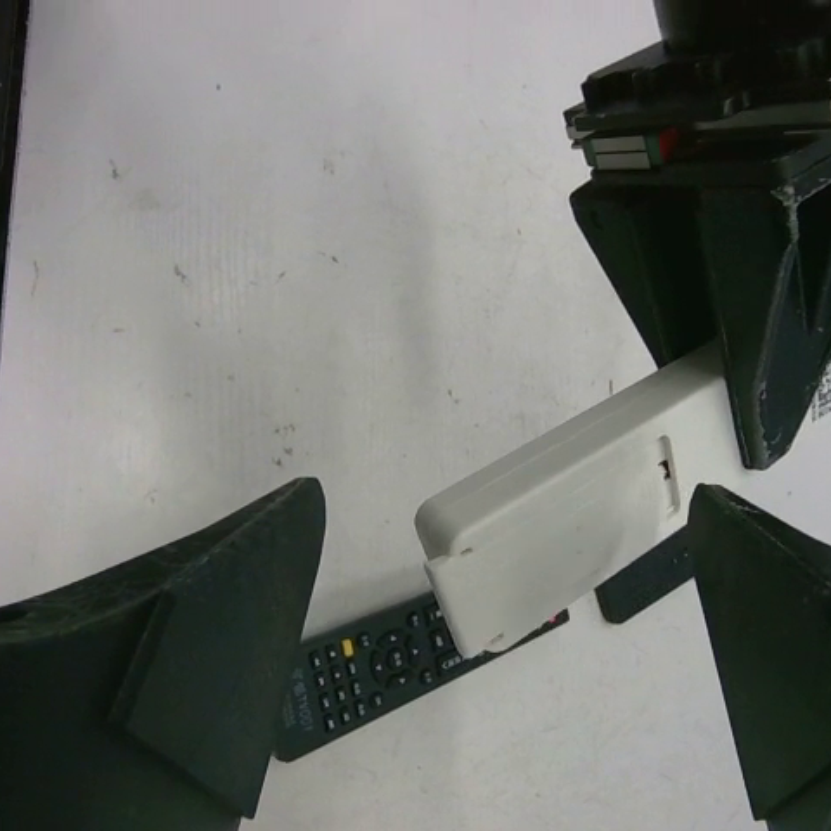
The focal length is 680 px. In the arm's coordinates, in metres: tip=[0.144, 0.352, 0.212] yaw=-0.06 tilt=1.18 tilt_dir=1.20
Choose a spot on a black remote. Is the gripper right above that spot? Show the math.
Black remote: at (380, 662)
Going straight down, the gripper lands at: (504, 499)
Error right in the image ≈ 0.064 m, ignoring height (the point only appears left of the landing spot because of the viewpoint)
Error up in the image ≈ -0.061 m
Image right, in the arm's axes = (cos(yaw), sin(yaw)) = (cos(-0.06), sin(-0.06)) = (0.998, -0.060)
Image up, in the arm's axes = (-sin(yaw), cos(yaw)) = (0.060, 0.998)
Move = error right · image right + error up · image up = 0.064 · (0.998, -0.060) + (-0.061) · (0.060, 0.998) = (0.060, -0.065) m
New position = tip + move = (0.144, 0.352) + (0.060, -0.065) = (0.204, 0.287) m
Distance to move = √(0.060² + (-0.065)²) = 0.088 m
Lined up (within 0.02 m)? 0.088 ≥ 0.02, so no
